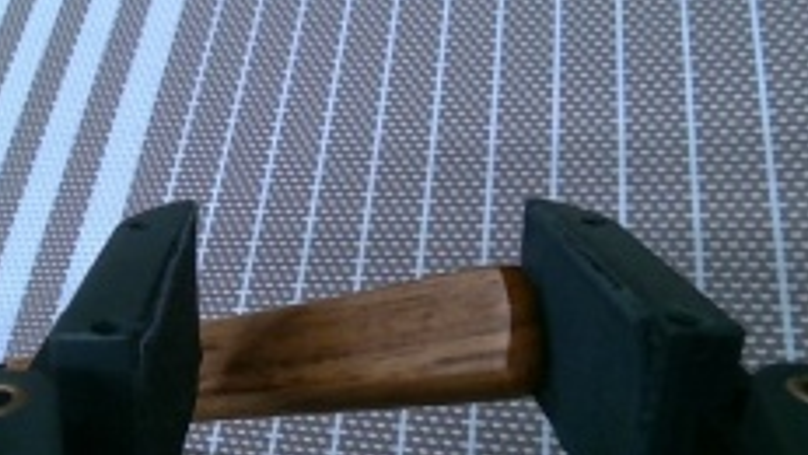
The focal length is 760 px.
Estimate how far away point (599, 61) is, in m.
0.16
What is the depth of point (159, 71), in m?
0.21
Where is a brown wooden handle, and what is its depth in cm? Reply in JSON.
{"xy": [428, 341], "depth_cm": 9.2}
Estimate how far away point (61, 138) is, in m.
0.21
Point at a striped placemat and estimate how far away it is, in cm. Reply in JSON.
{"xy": [376, 64], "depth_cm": 18.3}
